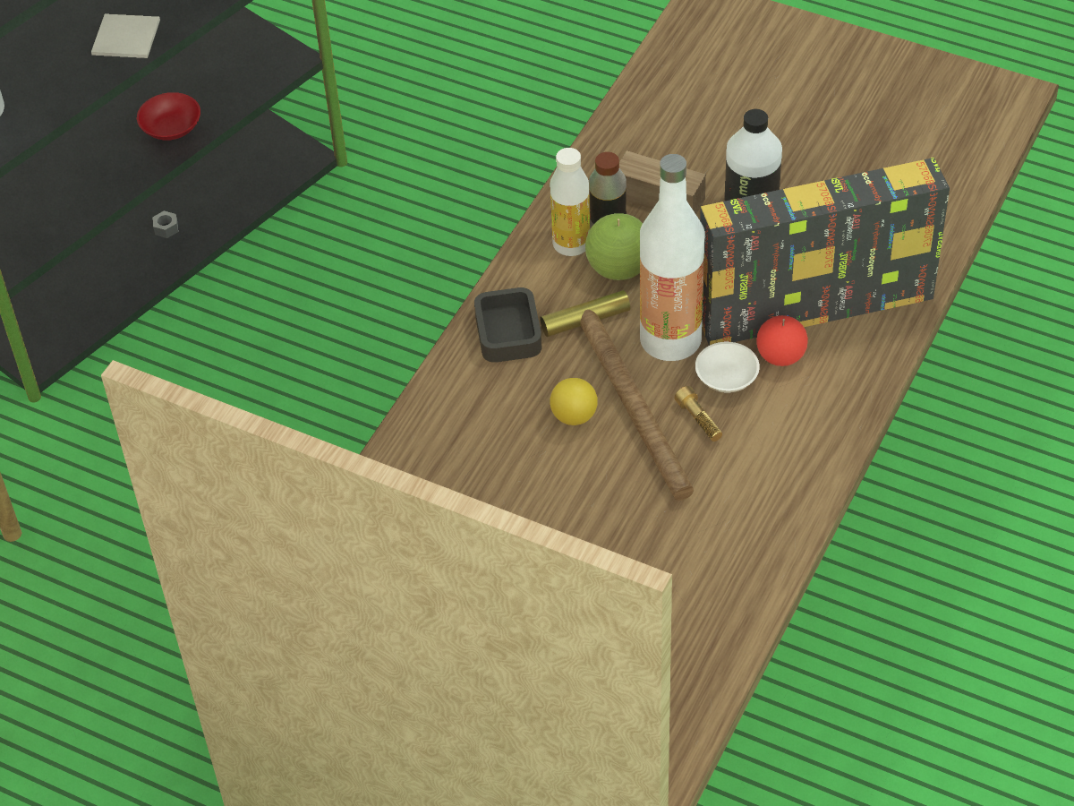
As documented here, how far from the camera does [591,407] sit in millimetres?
2695

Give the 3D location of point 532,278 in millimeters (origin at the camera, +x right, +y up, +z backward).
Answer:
(-6, 157, -2879)

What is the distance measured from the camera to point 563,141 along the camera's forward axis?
3.904 m

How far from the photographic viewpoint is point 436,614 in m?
2.137

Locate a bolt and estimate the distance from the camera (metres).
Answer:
(697, 412), 2.708 metres

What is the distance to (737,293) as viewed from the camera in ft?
8.958

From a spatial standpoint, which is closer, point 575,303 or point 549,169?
point 575,303

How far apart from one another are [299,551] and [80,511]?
1349 millimetres

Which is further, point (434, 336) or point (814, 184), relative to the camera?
point (434, 336)

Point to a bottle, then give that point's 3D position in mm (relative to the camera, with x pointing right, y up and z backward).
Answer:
(753, 158), at (267, 302, -2817)

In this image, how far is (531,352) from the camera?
9.152 feet

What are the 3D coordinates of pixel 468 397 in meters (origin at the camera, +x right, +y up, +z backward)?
(-0.083, 0.007, -2.761)

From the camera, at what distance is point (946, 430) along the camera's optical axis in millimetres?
3477

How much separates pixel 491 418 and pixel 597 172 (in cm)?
35.2

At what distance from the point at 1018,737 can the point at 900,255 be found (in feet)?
2.544

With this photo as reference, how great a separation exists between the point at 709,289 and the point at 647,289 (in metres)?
0.078

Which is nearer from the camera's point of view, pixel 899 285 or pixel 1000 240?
pixel 899 285

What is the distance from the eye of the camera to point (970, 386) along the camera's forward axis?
353.0 centimetres

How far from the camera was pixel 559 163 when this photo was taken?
109.97 inches
